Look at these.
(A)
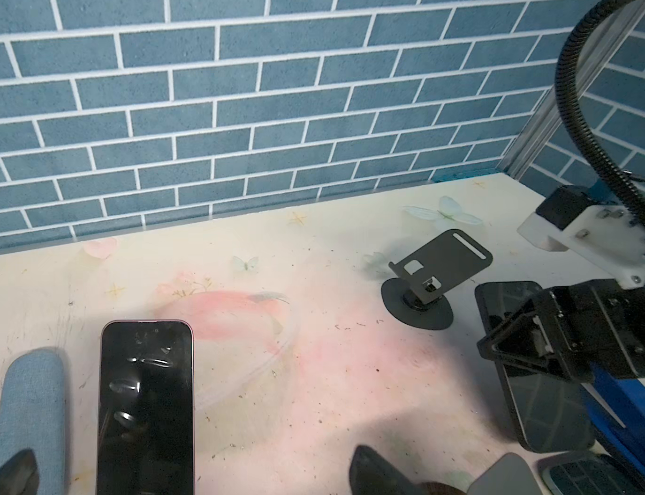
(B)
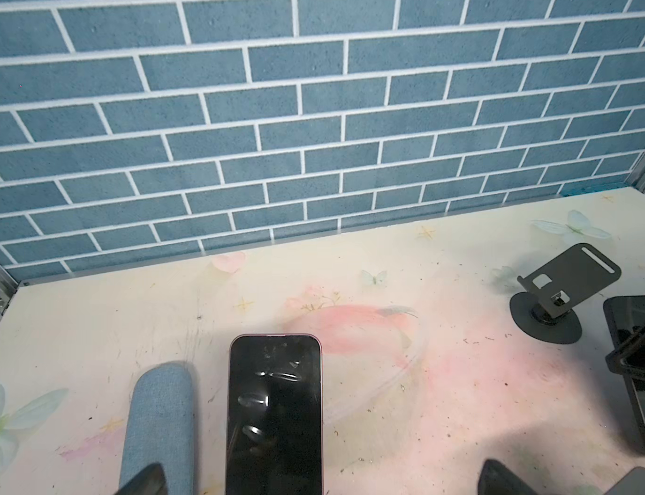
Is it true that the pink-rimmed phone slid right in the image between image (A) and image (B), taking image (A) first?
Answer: Yes.
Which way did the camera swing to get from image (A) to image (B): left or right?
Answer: Left.
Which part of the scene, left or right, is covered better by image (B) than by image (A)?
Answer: Left.
